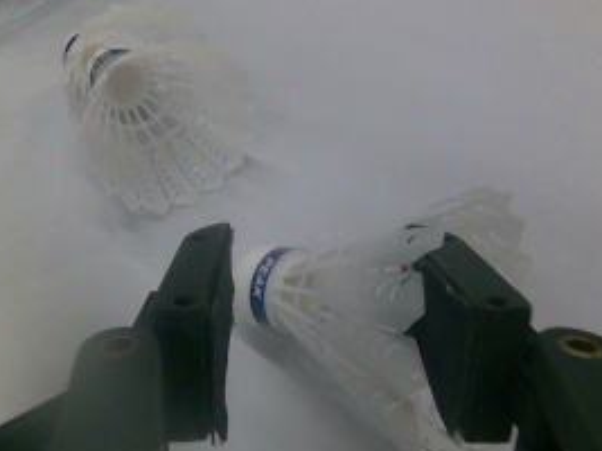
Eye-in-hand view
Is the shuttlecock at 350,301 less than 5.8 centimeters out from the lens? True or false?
False
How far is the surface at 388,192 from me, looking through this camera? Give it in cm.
18.8 centimeters
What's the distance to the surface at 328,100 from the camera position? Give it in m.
0.220 meters
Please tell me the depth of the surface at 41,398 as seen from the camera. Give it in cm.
14.7 centimeters
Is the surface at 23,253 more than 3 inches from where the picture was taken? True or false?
True
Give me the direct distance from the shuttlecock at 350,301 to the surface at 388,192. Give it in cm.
8.8 centimeters
